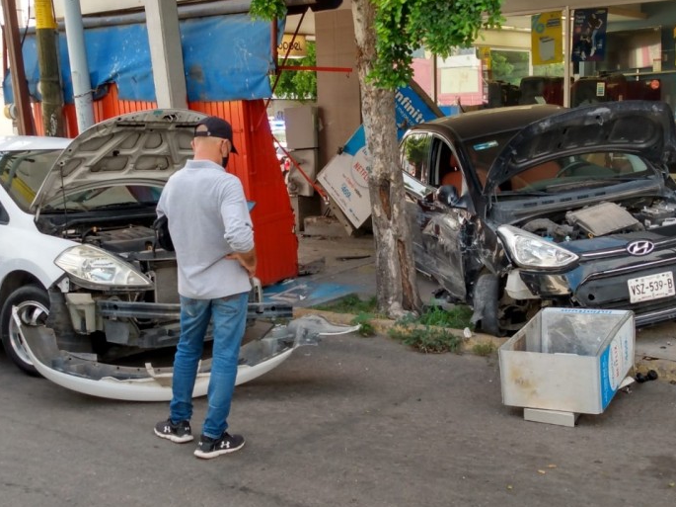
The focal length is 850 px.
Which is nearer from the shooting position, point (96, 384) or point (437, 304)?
point (96, 384)

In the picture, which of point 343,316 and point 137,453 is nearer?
point 137,453

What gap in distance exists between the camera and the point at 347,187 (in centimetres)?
1108

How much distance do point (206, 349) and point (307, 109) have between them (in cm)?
608

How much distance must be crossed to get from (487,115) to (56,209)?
13.4ft

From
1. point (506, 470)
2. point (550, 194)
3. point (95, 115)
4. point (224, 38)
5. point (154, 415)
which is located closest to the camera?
point (506, 470)

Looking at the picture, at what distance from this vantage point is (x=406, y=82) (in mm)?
6624

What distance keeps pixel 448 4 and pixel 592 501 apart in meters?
3.52

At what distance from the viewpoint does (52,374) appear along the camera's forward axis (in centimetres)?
544

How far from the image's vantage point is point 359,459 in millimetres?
4641

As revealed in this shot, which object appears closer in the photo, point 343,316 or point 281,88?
point 343,316

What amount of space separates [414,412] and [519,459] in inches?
37.2

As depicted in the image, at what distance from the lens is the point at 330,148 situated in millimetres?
12596

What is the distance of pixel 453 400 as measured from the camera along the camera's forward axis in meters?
5.57

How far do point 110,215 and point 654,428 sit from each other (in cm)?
429

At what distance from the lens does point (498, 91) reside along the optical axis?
45.6 feet

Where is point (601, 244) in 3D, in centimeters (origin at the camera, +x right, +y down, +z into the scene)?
(187, -6, 603)

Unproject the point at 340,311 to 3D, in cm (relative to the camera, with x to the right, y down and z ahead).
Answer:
(3, 53, 771)

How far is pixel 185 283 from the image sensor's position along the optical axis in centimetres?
461

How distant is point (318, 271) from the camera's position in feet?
32.1

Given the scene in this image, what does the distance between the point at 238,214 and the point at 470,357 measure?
2729mm

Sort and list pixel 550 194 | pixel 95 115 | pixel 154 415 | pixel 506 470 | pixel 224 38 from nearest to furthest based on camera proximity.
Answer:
pixel 506 470 → pixel 154 415 → pixel 550 194 → pixel 224 38 → pixel 95 115

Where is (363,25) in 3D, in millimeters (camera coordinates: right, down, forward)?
(211, -1876, 6944)
